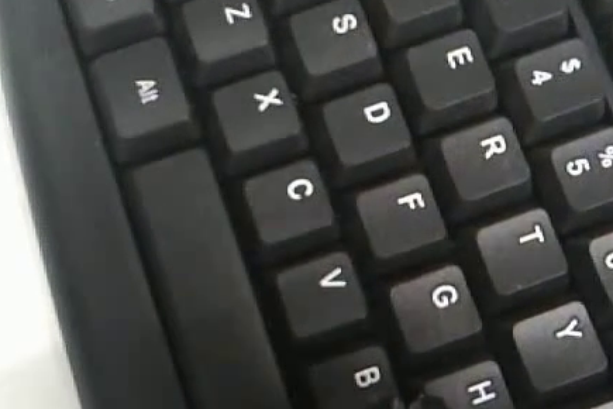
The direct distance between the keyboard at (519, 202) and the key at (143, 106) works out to 7 centimetres.
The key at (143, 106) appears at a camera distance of 13 centimetres.
